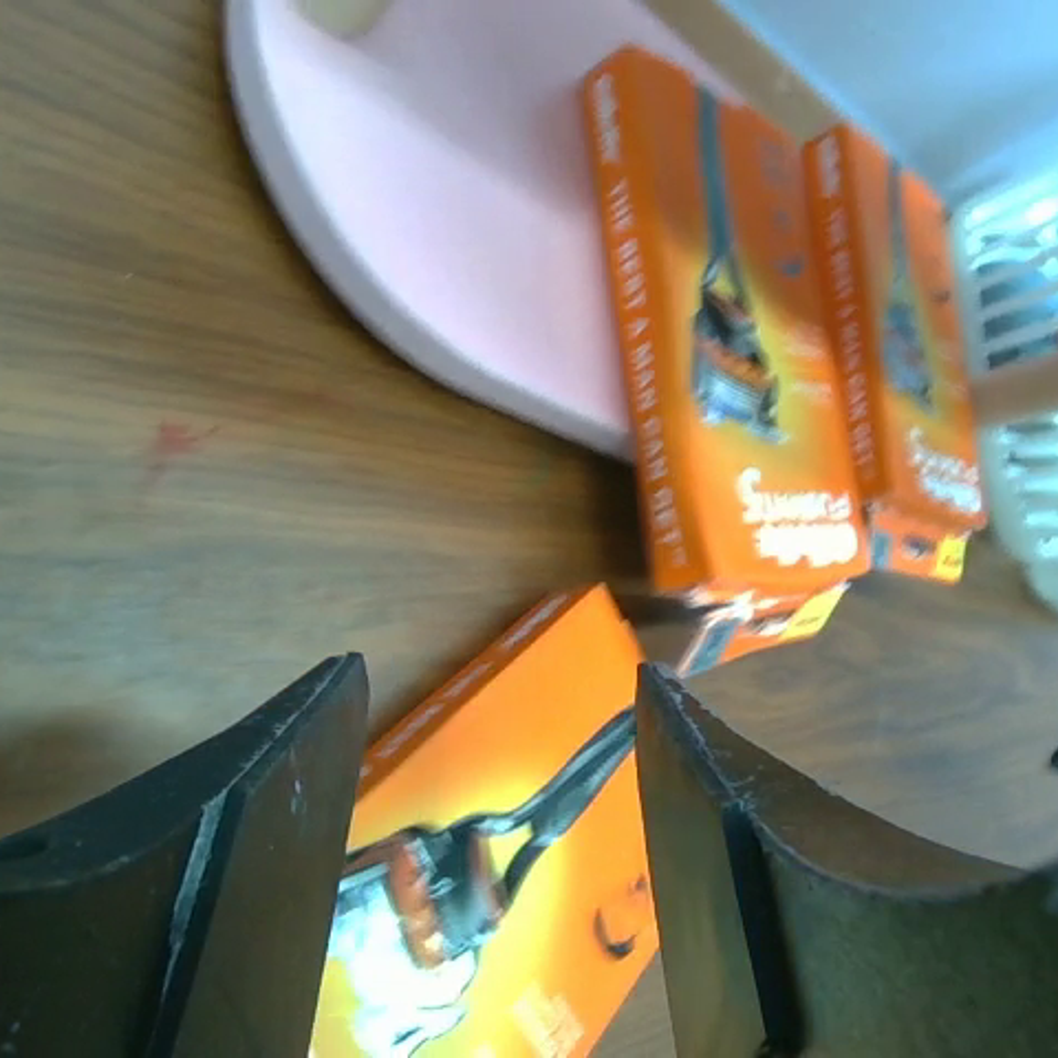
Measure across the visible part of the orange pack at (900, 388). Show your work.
True size ≈ 20.2 cm
Edge pixels: (868, 138), (925, 575)
Apparent size = √((925 - 868)² + (575 - 138)²) = 441 px
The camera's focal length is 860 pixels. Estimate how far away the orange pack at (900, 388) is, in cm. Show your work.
Distance = focal length × true size / apparent size = 860 × 20.2 / 441 = 39.4 cm
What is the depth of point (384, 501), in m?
0.243
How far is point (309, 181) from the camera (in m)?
0.210
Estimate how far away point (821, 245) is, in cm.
37.1
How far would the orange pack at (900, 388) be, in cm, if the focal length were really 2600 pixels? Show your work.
Distance = focal length × true size / apparent size = 2600 × 20.2 / 441 = 119.1 cm
